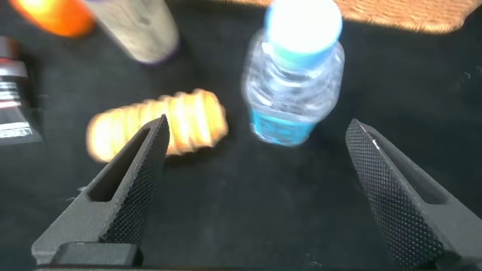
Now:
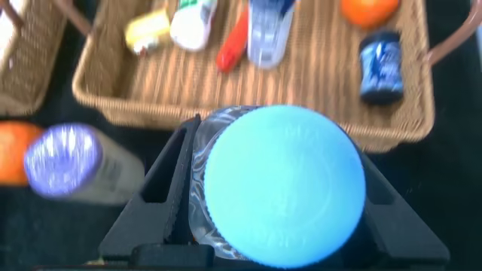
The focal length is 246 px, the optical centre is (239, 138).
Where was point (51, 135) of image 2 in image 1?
out of view
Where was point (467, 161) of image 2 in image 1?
out of view
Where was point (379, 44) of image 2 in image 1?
out of view
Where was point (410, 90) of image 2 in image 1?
out of view
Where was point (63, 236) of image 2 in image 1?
[97, 90]
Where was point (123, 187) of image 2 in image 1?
[156, 31]
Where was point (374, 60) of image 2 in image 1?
out of view
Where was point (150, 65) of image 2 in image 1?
out of view
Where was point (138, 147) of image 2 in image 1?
[173, 15]
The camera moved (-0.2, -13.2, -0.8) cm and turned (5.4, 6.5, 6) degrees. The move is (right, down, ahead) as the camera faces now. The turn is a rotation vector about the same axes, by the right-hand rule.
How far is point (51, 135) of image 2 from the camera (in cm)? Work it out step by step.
Match in image 1: out of view, so can't triangulate
Depth by eye: about 21.4 cm
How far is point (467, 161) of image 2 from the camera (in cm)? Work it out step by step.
Match in image 1: out of view, so can't triangulate
Depth by eye: about 31.0 cm
